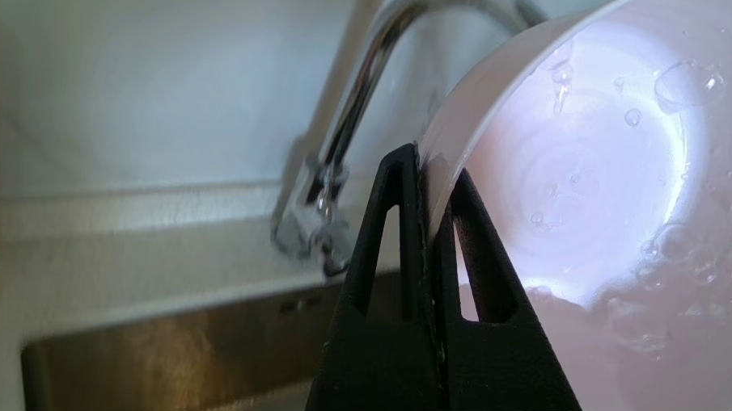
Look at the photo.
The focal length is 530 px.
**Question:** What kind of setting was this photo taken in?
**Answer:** It was taken at a sink set into a pale countertop.

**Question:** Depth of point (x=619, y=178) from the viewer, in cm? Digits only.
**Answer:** 17.4

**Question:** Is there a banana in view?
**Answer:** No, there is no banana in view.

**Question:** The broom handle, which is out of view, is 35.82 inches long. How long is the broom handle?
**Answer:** 35.82 inches

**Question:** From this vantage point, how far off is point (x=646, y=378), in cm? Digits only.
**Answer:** 17.4

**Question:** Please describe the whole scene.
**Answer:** Black gripper fingers hold the rim of a pale pink bowl that has water drops or bubbles inside it. Behind them are a shiny curved metal tap, a pale counter with a metal sink, and a plain light wall.

